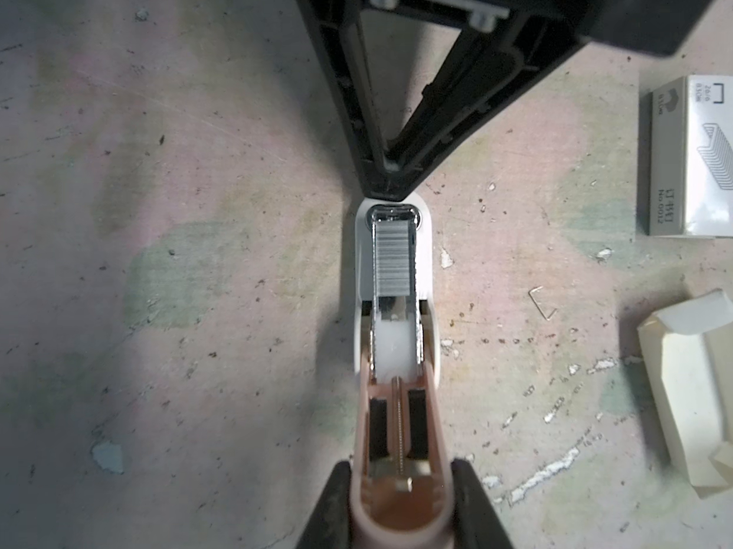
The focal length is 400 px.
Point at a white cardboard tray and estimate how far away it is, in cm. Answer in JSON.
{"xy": [703, 394], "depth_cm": 15.9}
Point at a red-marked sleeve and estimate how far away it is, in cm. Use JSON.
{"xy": [707, 155], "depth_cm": 14.2}
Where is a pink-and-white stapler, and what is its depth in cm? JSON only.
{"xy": [396, 328], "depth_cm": 13.0}
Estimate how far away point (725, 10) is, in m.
0.160
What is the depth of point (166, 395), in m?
0.140
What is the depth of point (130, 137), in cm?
13.8
